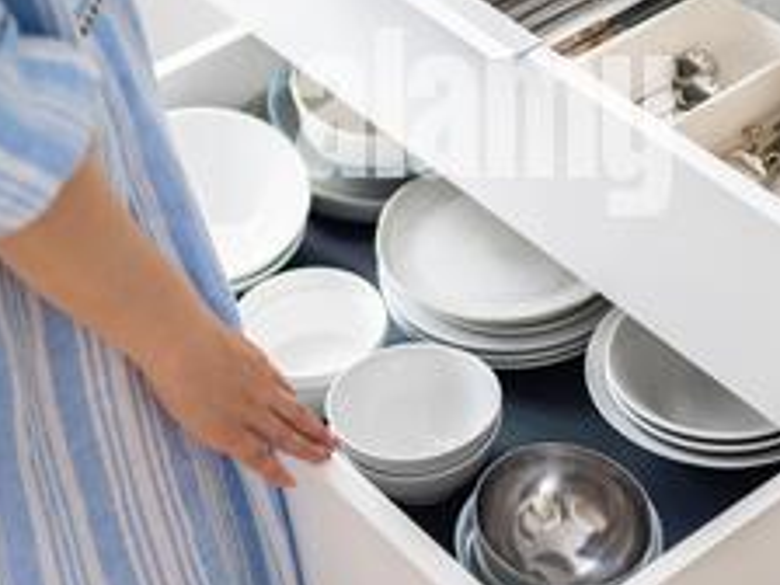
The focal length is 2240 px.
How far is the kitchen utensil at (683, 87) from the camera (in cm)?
144.0
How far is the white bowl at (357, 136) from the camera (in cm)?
167.0
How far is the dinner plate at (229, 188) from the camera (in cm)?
166.1
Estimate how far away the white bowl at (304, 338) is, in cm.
157.0
